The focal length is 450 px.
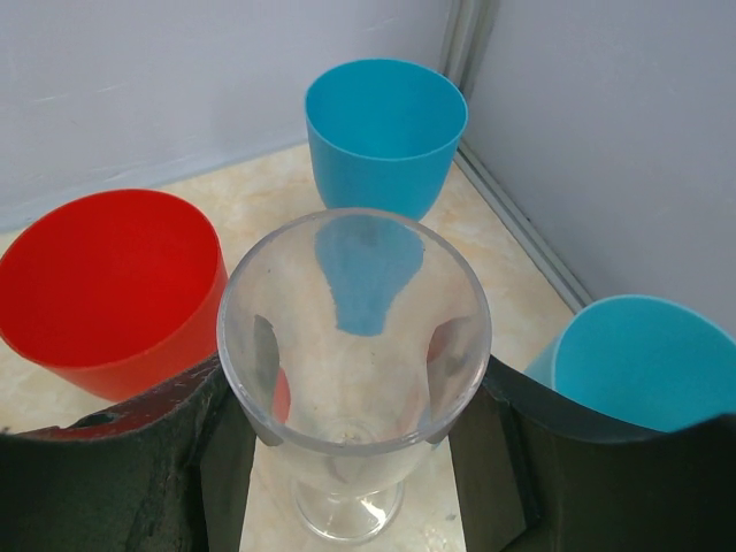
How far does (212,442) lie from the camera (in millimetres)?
98

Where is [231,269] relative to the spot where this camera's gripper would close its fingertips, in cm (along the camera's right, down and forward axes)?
(-10.9, -2.9, 22.3)

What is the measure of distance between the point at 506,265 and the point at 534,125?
0.450 ft

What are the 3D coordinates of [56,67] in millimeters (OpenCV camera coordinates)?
(-218, -149, 312)

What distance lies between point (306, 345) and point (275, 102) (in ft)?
1.115

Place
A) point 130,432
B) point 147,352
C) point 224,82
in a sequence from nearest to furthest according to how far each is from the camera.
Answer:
1. point 130,432
2. point 147,352
3. point 224,82

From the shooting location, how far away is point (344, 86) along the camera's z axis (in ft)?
0.817

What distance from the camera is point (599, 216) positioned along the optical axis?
0.387 metres

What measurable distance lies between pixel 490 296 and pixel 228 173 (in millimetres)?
268

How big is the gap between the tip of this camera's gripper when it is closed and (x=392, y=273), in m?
0.036

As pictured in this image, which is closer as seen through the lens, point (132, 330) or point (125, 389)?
point (125, 389)

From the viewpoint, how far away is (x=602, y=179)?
37.2 cm

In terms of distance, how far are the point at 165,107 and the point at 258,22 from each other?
103 mm

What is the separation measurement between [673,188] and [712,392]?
0.193m

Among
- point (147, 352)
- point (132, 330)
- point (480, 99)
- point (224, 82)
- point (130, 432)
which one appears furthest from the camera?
point (480, 99)

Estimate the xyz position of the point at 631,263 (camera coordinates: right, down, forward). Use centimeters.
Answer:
(22.0, -1.3, 37.2)

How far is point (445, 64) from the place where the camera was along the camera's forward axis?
469 mm

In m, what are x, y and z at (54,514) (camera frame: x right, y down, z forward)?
(-0.036, 0.027, 0.051)

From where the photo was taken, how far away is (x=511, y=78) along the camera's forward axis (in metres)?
0.425

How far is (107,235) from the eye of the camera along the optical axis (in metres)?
0.200

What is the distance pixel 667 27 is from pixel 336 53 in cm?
25.4

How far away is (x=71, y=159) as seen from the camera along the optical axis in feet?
1.203

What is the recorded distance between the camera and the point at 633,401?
21.8cm

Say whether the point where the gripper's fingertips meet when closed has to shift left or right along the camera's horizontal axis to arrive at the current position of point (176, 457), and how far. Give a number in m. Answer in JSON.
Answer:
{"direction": "left", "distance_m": 0.030}

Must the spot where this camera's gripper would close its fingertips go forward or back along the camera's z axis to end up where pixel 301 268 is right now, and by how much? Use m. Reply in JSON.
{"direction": "back", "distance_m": 0.033}

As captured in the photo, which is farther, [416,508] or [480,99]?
[480,99]
